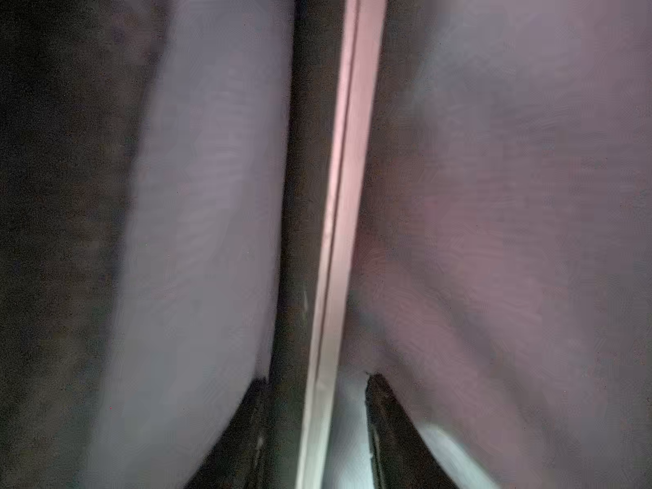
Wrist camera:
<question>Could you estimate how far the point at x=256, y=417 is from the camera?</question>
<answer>8 cm</answer>
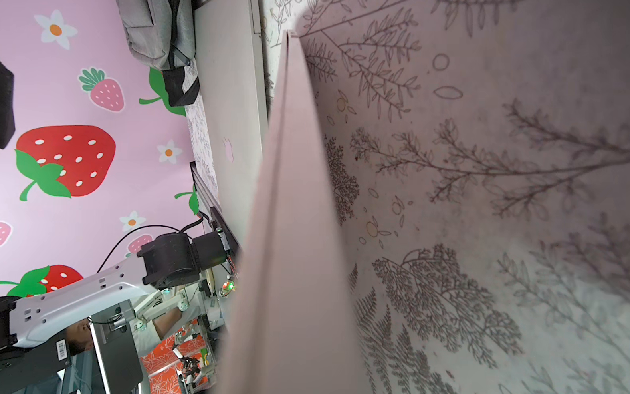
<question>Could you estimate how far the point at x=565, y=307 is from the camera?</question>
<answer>10 cm</answer>
